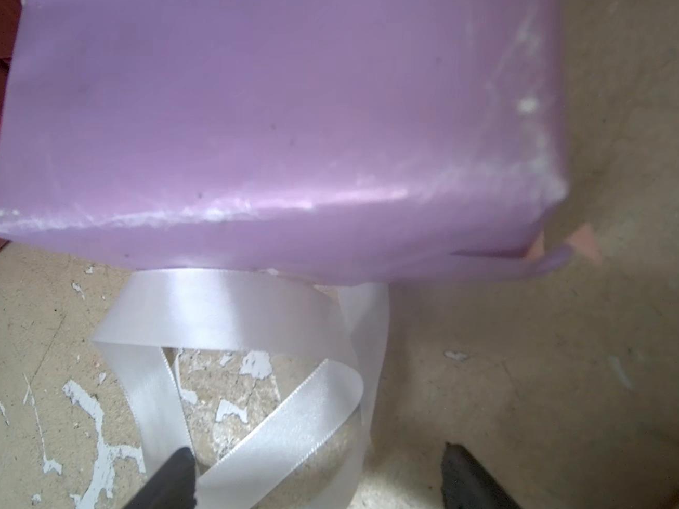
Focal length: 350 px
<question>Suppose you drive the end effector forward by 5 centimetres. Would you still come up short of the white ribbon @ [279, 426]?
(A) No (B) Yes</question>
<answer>(A) No</answer>
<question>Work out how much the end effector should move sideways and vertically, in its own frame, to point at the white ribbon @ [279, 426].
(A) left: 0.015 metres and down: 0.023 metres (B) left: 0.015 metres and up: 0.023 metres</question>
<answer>(A) left: 0.015 metres and down: 0.023 metres</answer>
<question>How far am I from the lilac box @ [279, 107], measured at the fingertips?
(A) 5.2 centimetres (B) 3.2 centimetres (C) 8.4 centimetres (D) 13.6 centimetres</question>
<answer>(C) 8.4 centimetres</answer>
